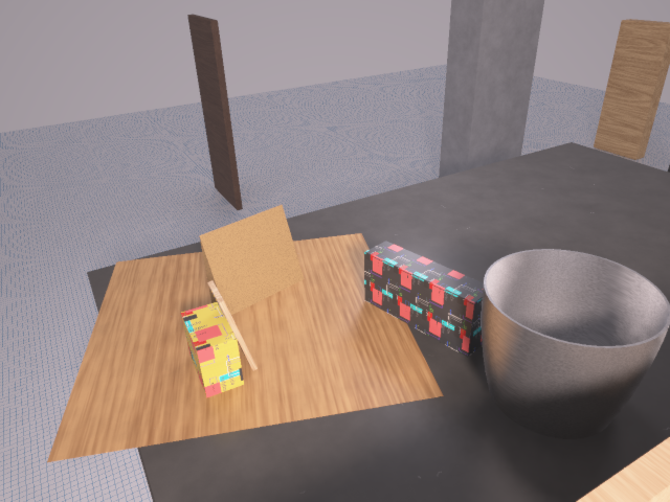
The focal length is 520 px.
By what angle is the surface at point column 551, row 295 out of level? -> 83°.
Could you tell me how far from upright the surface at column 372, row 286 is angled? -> 0°.
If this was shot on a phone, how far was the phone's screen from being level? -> 60°.
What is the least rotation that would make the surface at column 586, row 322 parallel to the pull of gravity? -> 10°.
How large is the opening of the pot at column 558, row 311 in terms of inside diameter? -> 16.9 centimetres.
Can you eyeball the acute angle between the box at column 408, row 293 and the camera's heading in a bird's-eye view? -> 43°.
